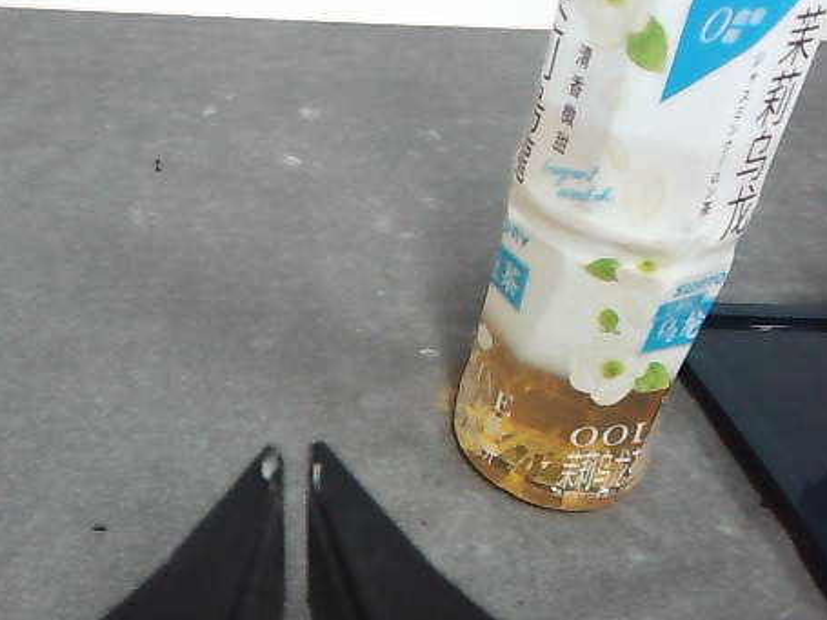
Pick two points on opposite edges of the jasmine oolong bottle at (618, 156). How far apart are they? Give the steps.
Real size ≈ 5.9 cm
Opposite edges: (525, 131), (760, 195)
Size in pixels = √((760 − 525)² + (195 − 131)²) = 244 px
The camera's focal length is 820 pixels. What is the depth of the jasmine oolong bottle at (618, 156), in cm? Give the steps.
Distance from the camera = focal length × real size / size in pixels = 820 × 5.9 / 244 = 19.8 cm
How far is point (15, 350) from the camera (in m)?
0.320
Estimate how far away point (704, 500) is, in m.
0.281
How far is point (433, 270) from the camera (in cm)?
39.0
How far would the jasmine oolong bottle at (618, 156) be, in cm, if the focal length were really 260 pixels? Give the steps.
Distance from the camera = focal length × real size / size in pixels = 260 × 5.9 / 244 = 6.3 cm
